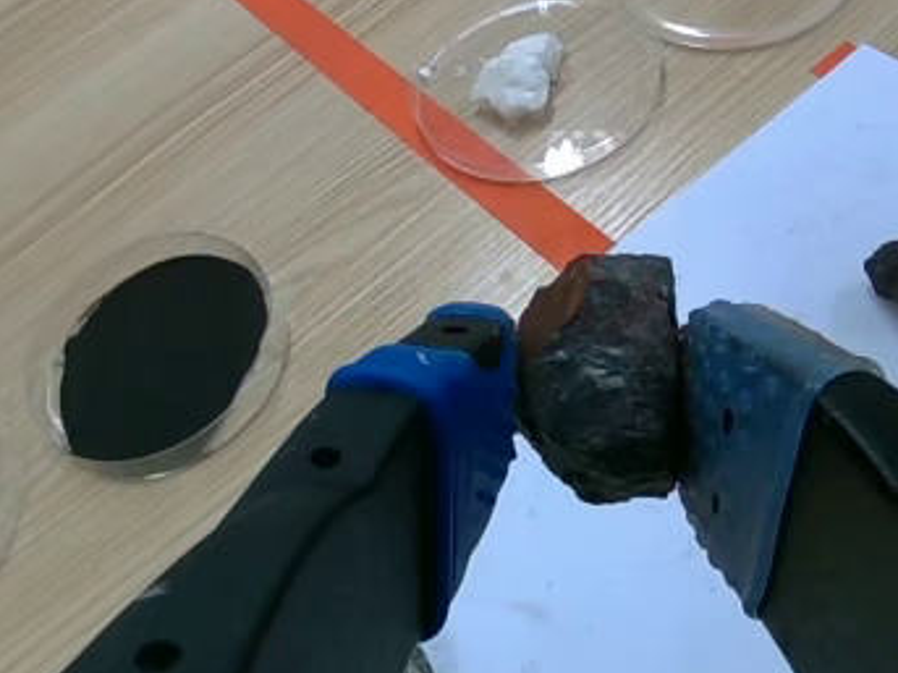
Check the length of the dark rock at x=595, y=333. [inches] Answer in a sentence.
Tip to tip, the dark rock at x=595, y=333 measures about 1.3in.
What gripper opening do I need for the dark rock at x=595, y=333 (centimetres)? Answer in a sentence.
Edge to edge, the dark rock at x=595, y=333 spans 2.1cm.
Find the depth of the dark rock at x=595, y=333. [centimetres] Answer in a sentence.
The range from the camera to the dark rock at x=595, y=333 is 13.5cm.
